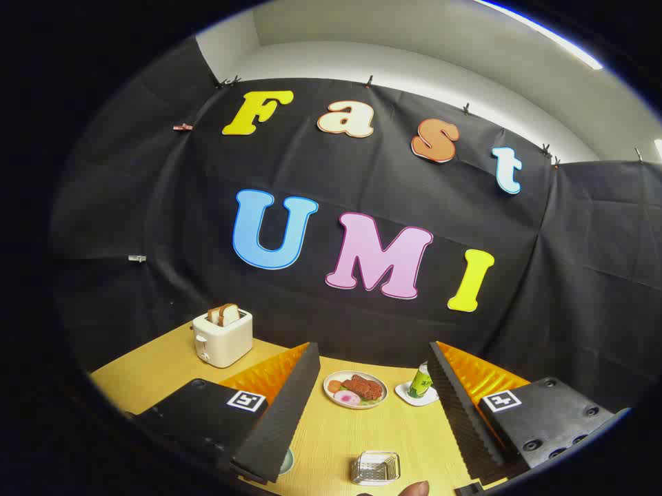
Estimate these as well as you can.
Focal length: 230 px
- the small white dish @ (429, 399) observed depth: 0.511 m
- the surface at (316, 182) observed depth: 0.804 m
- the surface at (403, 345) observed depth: 0.818 m
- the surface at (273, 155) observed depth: 0.811 m
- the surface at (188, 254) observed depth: 0.874 m
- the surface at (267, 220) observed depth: 0.827 m
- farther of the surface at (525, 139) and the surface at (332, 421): the surface at (525, 139)
